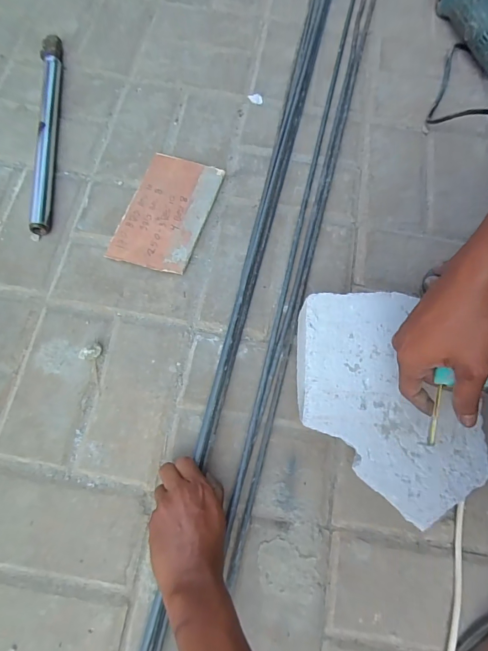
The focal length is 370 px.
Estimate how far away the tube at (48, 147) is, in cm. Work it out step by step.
Edges: (53, 34), (39, 237)
Real size ≈ 33.4 cm
Size in the image = sqrt((53 - 39)^2 + (237 - 34)^2) = 203 px
Distance from the camera = focal length * real size / size in the image = 370 * 33.4 / 203 = 60.9 cm
